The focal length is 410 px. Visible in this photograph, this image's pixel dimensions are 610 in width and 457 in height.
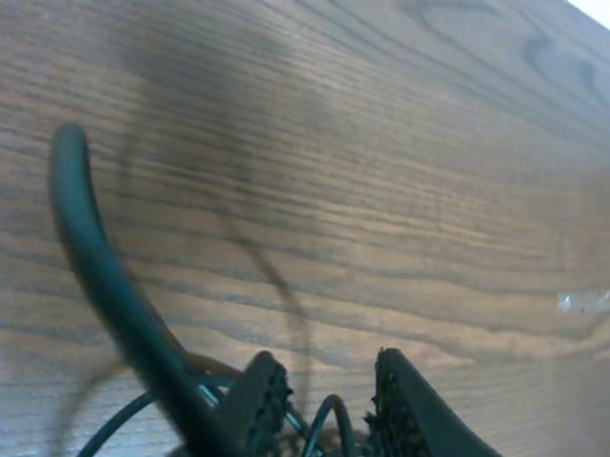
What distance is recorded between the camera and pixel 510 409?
0.269 metres

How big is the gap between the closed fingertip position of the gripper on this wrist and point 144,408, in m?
0.111

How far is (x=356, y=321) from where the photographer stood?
22.6 centimetres

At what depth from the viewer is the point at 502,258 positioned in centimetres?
29.1

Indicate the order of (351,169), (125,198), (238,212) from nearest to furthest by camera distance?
(125,198) → (238,212) → (351,169)

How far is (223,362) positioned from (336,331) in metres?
0.062

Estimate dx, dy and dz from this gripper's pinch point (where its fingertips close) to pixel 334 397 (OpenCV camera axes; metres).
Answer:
(0.011, 0.054, 0.118)

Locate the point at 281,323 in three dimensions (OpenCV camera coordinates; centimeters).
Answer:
(-1.1, 4.7, 20.7)

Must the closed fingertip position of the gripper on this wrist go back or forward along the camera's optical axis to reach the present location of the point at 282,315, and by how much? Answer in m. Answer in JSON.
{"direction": "forward", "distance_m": 0.112}

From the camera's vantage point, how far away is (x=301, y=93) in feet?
0.774

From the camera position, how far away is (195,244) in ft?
0.638

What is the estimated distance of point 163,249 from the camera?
188 mm

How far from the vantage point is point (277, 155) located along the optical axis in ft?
0.728

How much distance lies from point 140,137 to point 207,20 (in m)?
0.076

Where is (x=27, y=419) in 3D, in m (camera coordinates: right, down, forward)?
(-0.102, 0.070, 0.156)

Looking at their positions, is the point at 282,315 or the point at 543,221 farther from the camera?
the point at 543,221

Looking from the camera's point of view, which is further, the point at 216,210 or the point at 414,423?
the point at 216,210

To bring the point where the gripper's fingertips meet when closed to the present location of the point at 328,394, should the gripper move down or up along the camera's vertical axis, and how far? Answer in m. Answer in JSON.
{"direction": "down", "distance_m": 0.051}

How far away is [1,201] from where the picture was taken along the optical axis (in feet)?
0.538

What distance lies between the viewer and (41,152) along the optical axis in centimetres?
17.3

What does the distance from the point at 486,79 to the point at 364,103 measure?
0.130m

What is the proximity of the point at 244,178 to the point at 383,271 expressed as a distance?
0.314ft

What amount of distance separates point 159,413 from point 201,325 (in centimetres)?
3.9

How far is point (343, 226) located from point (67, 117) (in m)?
0.141

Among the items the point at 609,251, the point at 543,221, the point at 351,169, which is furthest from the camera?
the point at 609,251

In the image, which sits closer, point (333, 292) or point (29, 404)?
point (29, 404)

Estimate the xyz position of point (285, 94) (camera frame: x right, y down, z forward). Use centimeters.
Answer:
(-1.1, -7.5, 23.1)
